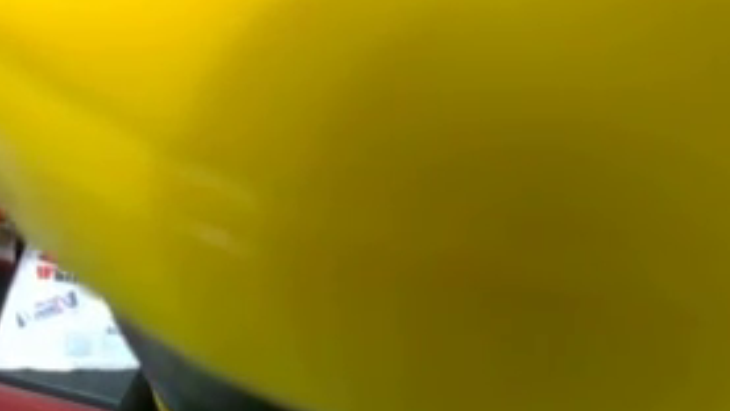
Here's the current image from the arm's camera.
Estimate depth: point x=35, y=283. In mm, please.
About 637 mm

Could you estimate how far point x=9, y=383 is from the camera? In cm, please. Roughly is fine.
About 62 cm

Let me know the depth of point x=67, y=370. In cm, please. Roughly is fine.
About 62 cm

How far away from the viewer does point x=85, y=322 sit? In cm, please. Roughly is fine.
About 63 cm

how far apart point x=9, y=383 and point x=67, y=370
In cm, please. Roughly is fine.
About 4 cm

